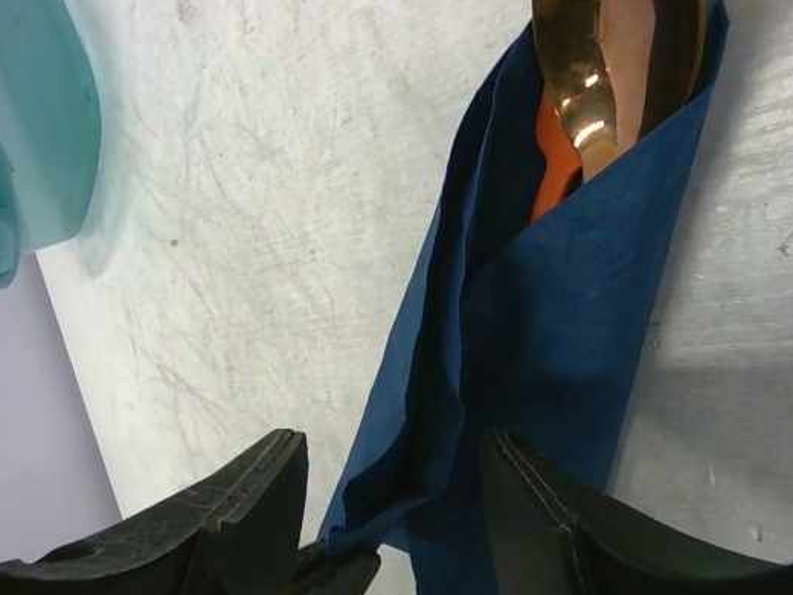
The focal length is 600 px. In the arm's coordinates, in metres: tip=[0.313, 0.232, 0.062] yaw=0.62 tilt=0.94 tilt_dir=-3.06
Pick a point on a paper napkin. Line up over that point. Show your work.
Paper napkin: pixel (558, 347)
Spot straight below the gripper: (431, 413)
Error right in the picture ≈ 0.017 m
Error up in the picture ≈ 0.017 m
Picture right, in the arm's axes = (cos(yaw), sin(yaw)) = (cos(0.62), sin(0.62)) = (0.814, 0.581)
Picture up, in the arm's axes = (-sin(yaw), cos(yaw)) = (-0.581, 0.814)
Move = error right × picture right + error up × picture up = 0.017 × (0.814, 0.581) + 0.017 × (-0.581, 0.814) = (0.004, 0.024) m
Goal = tip + move = (0.313, 0.232) + (0.004, 0.024) = (0.317, 0.256) m
Distance to move = √(0.004² + 0.024²) = 0.024 m
Lined up before moving (within 0.02 m)? 0.024 ≥ 0.02, so no
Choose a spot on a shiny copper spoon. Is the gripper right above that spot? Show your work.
Shiny copper spoon: pixel (619, 57)
Spot straight below the gripper: (431, 413)
Error right in the picture ≈ 0.022 m
Error up in the picture ≈ 0.085 m
Picture right, in the arm's axes = (cos(yaw), sin(yaw)) = (cos(0.62), sin(0.62)) = (0.814, 0.581)
Picture up, in the arm's axes = (-sin(yaw), cos(yaw)) = (-0.581, 0.814)
Move = error right × picture right + error up × picture up = 0.022 × (0.814, 0.581) + 0.085 × (-0.581, 0.814) = (-0.031, 0.082) m
Goal = tip + move = (0.313, 0.232) + (-0.031, 0.082) = (0.282, 0.314) m
Distance to move = √((-0.031)² + 0.082²) = 0.088 m
Lined up (within 0.02 m)? 0.088 ≥ 0.02, so no
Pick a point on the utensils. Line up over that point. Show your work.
Utensils: pixel (589, 118)
Spot straight below the gripper: (431, 413)
Error right in the picture ≈ 0.016 m
Error up in the picture ≈ 0.072 m
Picture right, in the arm's axes = (cos(yaw), sin(yaw)) = (cos(0.62), sin(0.62)) = (0.814, 0.581)
Picture up, in the arm's axes = (-sin(yaw), cos(yaw)) = (-0.581, 0.814)
Move = error right × picture right + error up × picture up = 0.016 × (0.814, 0.581) + 0.072 × (-0.581, 0.814) = (-0.029, 0.068) m
Goal = tip + move = (0.313, 0.232) + (-0.029, 0.068) = (0.284, 0.300) m
Distance to move = √((-0.029)² + 0.068²) = 0.074 m
Lined up before moving (within 0.02 m)? 0.074 ≥ 0.02, so no
